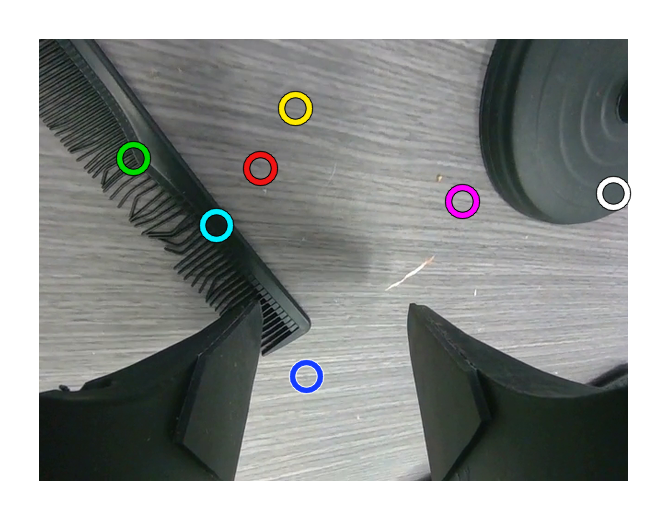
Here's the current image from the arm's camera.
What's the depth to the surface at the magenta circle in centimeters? 16.9
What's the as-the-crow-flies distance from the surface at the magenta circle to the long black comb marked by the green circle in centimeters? 12.5
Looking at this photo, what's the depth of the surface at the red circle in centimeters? 13.4
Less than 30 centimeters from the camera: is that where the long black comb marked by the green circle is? yes
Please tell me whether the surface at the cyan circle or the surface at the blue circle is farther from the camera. surface at the blue circle
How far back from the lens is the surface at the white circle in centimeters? 17.6
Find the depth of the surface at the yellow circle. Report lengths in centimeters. 13.0
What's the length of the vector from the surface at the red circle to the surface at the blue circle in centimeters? 9.4
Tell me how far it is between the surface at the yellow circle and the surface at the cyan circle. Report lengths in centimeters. 4.7
